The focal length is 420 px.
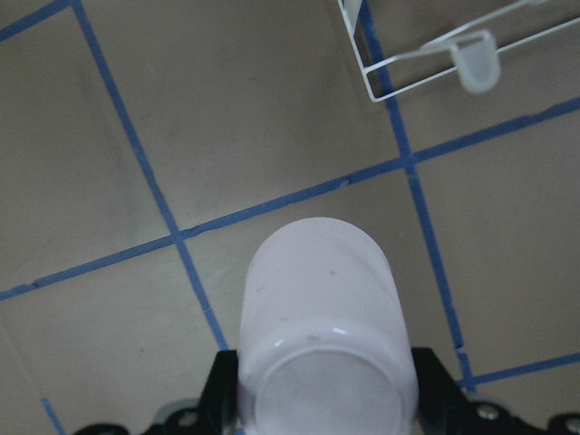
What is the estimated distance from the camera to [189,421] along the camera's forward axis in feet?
0.350

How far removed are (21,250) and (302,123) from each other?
13.29 inches

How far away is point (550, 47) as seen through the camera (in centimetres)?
34.3

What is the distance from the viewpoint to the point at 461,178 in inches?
15.01

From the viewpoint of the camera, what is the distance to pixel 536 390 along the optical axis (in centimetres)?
42.8

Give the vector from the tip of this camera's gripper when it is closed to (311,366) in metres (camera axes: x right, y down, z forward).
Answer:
(-0.006, -0.010, -0.027)

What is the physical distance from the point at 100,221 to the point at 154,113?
0.425 feet

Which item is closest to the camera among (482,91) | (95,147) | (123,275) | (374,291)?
(374,291)

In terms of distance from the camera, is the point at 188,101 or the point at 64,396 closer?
the point at 188,101

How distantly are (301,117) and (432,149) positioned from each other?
0.398ft

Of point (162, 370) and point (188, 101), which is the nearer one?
point (188, 101)

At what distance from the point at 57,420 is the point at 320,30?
1.782ft

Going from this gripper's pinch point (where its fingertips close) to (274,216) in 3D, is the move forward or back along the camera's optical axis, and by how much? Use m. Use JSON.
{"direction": "forward", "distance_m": 0.253}

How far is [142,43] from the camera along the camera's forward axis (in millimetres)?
384

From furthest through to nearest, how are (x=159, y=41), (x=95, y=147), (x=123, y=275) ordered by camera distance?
(x=123, y=275) > (x=95, y=147) > (x=159, y=41)

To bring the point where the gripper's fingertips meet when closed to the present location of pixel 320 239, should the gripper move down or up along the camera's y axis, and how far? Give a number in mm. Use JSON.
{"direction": "up", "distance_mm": 48}

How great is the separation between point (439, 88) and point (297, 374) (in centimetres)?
30.6

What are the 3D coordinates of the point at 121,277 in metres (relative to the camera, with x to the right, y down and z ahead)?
(-0.183, 0.065, 0.453)

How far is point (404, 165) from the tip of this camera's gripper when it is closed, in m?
0.264

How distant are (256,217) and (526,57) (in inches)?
10.78

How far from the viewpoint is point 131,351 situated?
0.478 meters

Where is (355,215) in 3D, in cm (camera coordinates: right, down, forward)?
(6.1, -0.2, 40.3)

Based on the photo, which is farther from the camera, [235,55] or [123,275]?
[123,275]

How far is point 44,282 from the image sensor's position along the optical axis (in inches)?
18.41

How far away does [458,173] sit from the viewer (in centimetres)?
38.0

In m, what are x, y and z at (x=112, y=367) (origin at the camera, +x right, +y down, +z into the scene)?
(-0.207, 0.174, 0.487)

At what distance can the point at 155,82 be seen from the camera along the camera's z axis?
0.392 m
